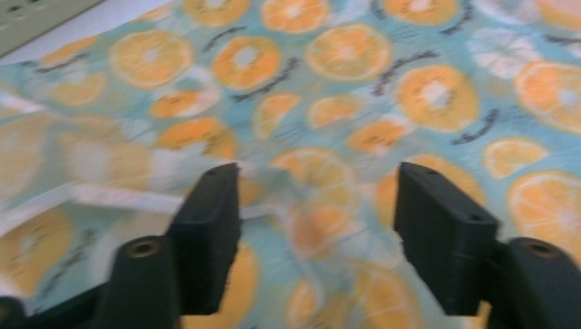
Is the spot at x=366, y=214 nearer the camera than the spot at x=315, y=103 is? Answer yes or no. yes
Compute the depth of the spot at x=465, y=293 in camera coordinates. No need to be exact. 0.07 meters
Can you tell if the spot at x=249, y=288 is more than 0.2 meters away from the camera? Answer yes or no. no
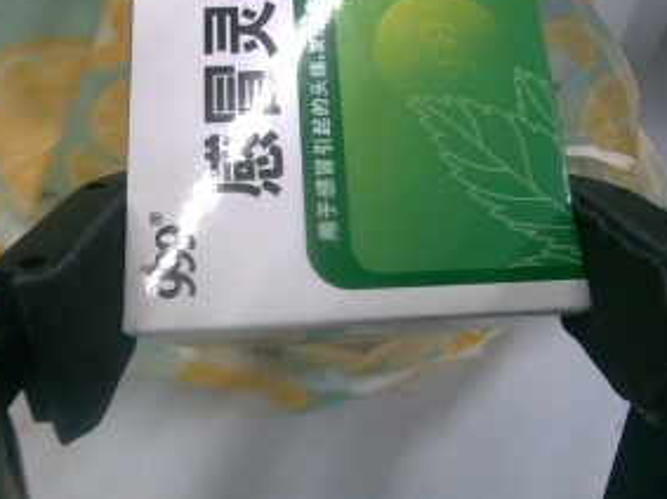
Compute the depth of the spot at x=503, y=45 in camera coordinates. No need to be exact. 0.09 meters
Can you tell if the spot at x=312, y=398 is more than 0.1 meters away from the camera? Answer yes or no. yes
